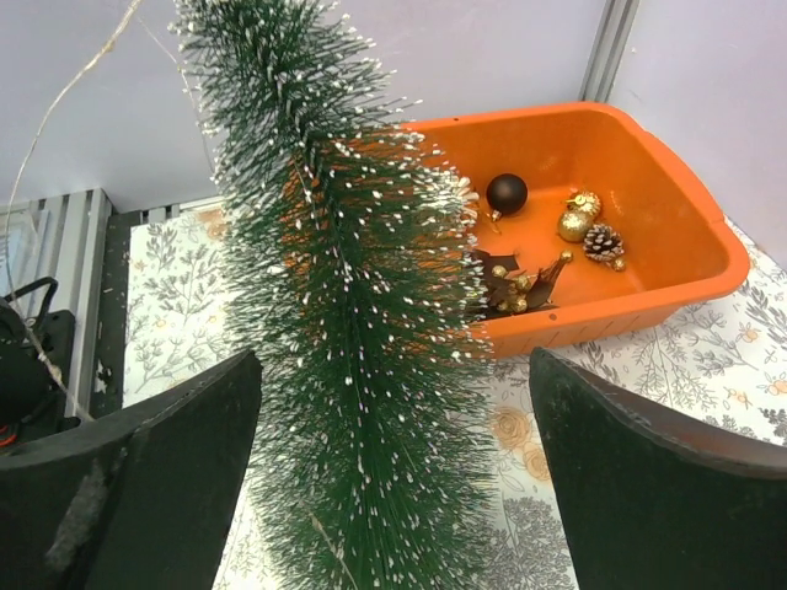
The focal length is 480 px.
**Filling the blank in 'the dark ball at [506, 193] is to the ___ of the tree at [351, 332]', which word makes it true, right or left?**
Right.

**If I tell you to grab whichever is farther left in the image, which do you take, the tree at [351, 332] or the dark ball at [506, 193]?**
The tree.

